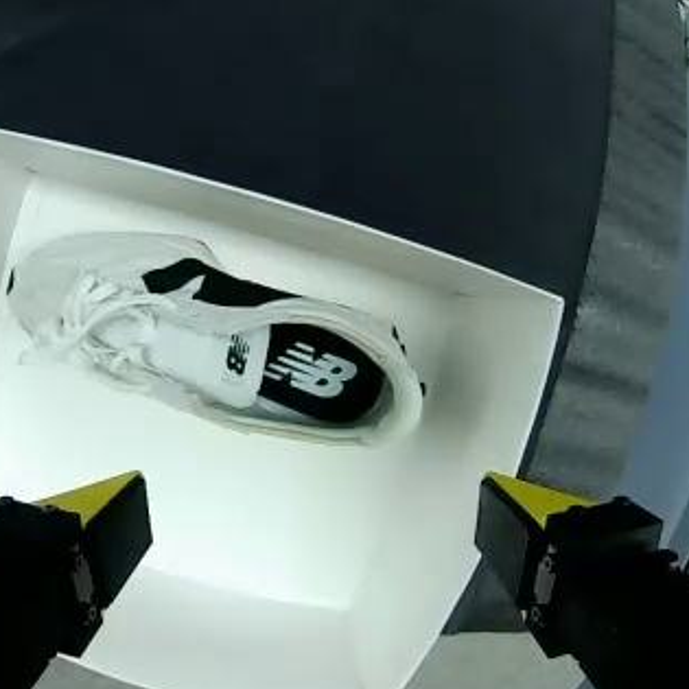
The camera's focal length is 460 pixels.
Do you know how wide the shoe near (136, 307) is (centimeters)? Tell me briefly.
I'd estimate 8.3 centimetres.
